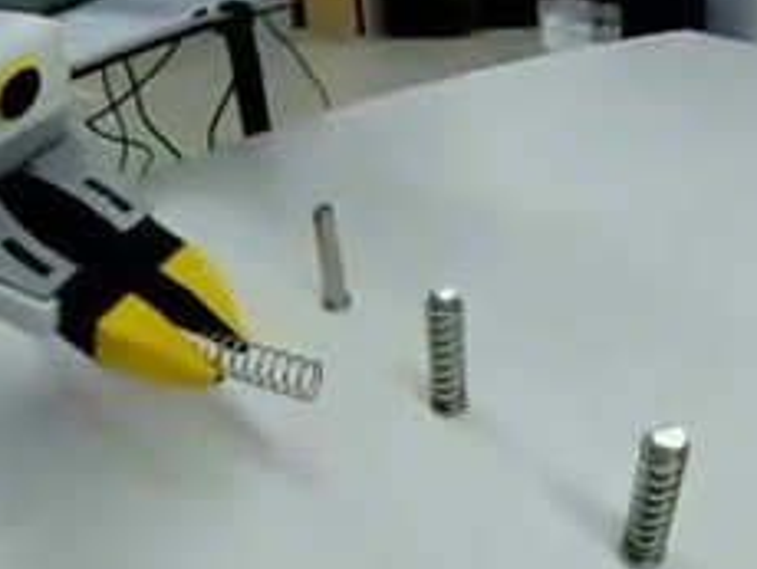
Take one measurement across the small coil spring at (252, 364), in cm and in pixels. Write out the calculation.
Actual span ≈ 4.9 cm
Endpoints: (199, 350), (320, 383)
Span in the image = sqrt((320 - 199)^2 + (383 - 350)^2) = 125 px
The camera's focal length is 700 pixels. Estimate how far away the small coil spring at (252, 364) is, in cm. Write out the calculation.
Depth = focal length * actual span / span in the image = 700 * 4.9 / 125 = 27.4 cm
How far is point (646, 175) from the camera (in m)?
0.506
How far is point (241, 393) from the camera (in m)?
0.332
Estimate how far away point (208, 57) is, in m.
4.527
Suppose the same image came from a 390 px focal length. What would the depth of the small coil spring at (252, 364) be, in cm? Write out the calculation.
Depth = focal length * actual span / span in the image = 390 * 4.9 / 125 = 15.3 cm
